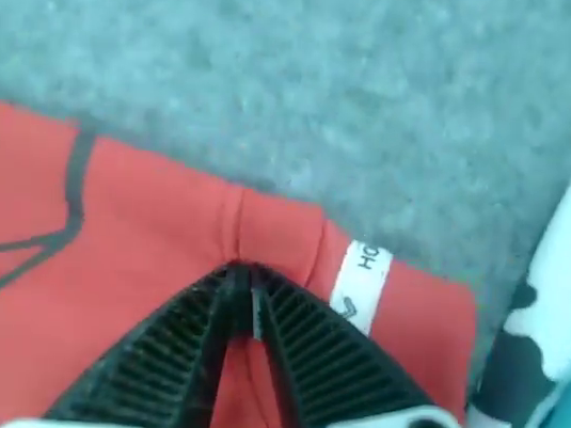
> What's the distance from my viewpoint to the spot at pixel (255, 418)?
124mm
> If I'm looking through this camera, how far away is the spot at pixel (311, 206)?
121mm
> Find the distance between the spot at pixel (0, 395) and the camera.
116mm
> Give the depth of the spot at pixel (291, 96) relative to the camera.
120mm
